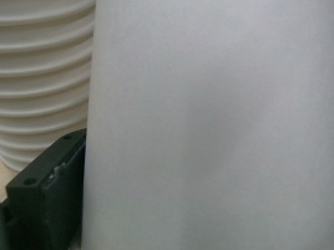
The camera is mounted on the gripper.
**Question:** From where the camera sits, does the held cup @ (8, 69) lie nearer than point (64, 173)?
A: No
B: Yes
**Answer:** A

**Question:** Which is farther from the spot the photo was taken from, point (112, 153) or point (14, 49)?
A: point (112, 153)
B: point (14, 49)
**Answer:** B

**Question:** Checking: how far is point (52, 33) from my camera right now?
A: 12.7 cm
B: 24.7 cm
C: 48.1 cm
D: 93.5 cm
**Answer:** A

**Question:** Identify whichever of point (16, 131) and point (129, 135) lies farther from the camera.
A: point (129, 135)
B: point (16, 131)
**Answer:** B

**Question:** Camera distance of point (16, 196)?
A: 2.6 cm
B: 4.1 cm
C: 6.3 cm
**Answer:** C

**Question:** Calculate the distance from the held cup @ (8, 69) to point (14, 49). I need it in centimeters.
**Answer:** 1.2 cm

**Question:** What is the true 3D distance from point (16, 196) to point (129, 135)?
A: 3.0 cm
B: 4.7 cm
**Answer:** A

